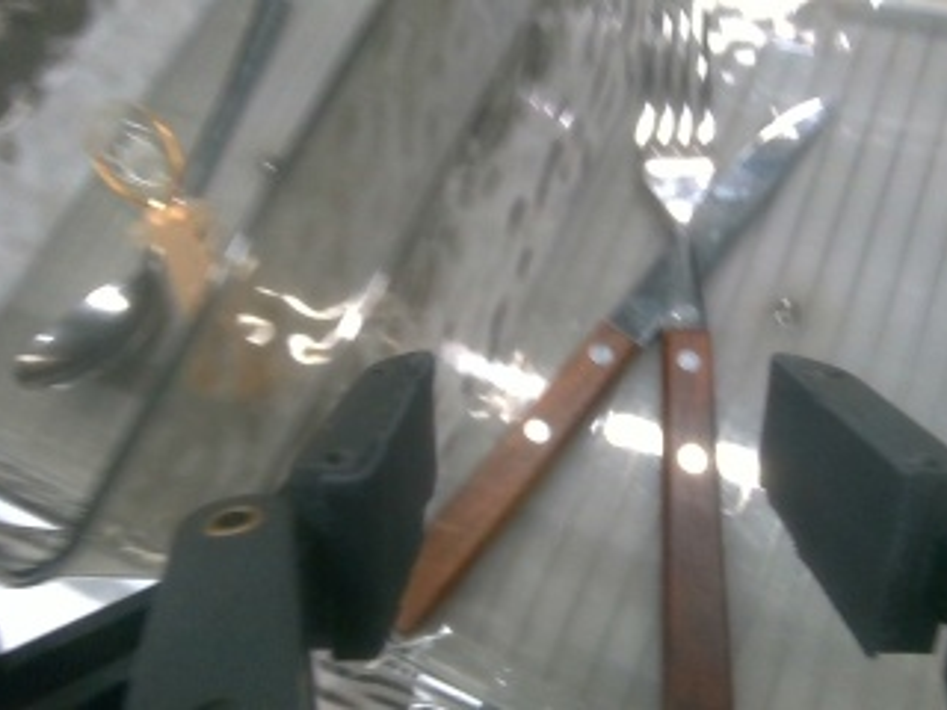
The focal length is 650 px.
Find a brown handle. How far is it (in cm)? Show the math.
Position in the image: (474, 516)
Endpoints: (482, 458), (526, 494)
Span in the image = sqrt((526 - 482)^2 + (494 - 458)^2) = 57 px
Actual span: about 1.5 cm
Depth = focal length * actual span / span in the image = 650 * 1.5 / 57 = 17.1 cm
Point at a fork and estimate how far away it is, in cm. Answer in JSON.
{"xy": [673, 131], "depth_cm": 21.5}
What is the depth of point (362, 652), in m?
0.07
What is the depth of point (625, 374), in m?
0.19
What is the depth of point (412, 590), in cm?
16.5
